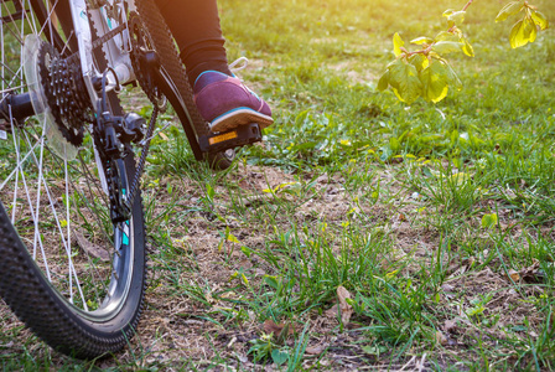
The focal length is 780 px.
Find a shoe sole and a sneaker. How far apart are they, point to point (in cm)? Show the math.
Shoe sole: at (239, 120), depth: about 135.9 cm
Sneaker: at (228, 102), depth: about 133.9 cm
Difference in the image plane: about 3.5 cm
Depth difference = 135.9 - 133.9 = 2.0 cm
Distance = sqrt(difference in the image plane^2 + depth difference^2) = sqrt(3.5^2 + 2.0^2) = 4.0 cm
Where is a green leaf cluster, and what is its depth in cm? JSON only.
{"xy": [423, 70], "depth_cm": 111.8}
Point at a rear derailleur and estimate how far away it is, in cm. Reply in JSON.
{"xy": [114, 158], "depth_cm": 106.7}
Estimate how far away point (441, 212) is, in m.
1.35
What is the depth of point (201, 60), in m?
1.41
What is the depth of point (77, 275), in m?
1.22
